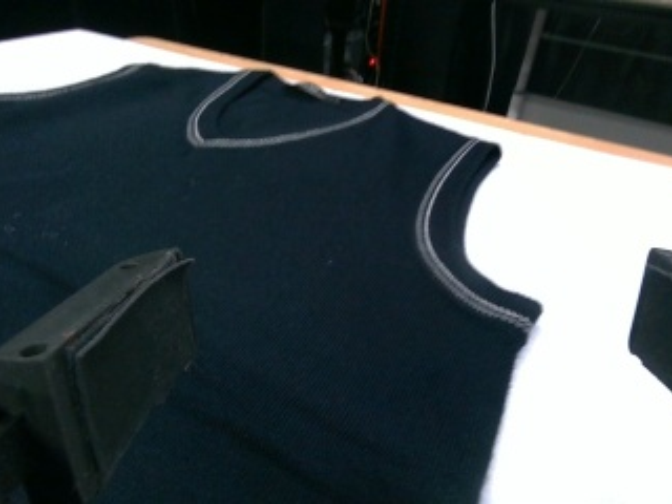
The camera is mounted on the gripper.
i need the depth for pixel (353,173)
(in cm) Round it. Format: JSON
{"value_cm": 31}
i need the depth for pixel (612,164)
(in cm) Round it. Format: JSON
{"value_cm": 36}
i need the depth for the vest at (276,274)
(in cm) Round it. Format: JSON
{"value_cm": 22}
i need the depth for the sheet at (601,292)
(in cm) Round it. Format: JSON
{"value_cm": 23}
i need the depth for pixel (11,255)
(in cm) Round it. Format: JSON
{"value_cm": 22}
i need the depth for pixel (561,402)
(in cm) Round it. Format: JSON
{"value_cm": 17}
